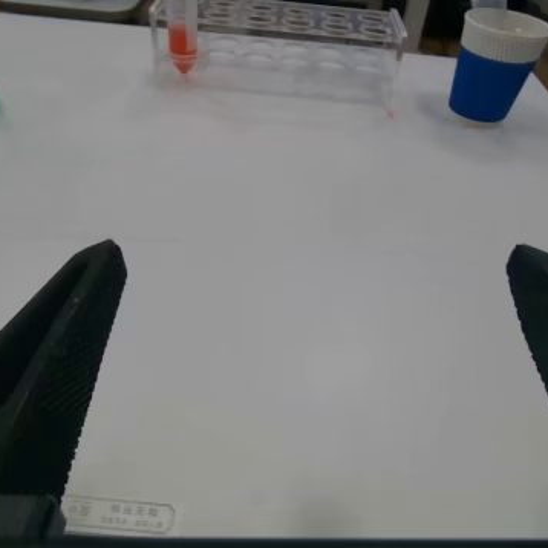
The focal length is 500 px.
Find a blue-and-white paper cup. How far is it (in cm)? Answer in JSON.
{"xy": [505, 37], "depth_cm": 42.6}
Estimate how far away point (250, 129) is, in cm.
45.8
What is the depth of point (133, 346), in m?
0.275
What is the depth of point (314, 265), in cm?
33.4
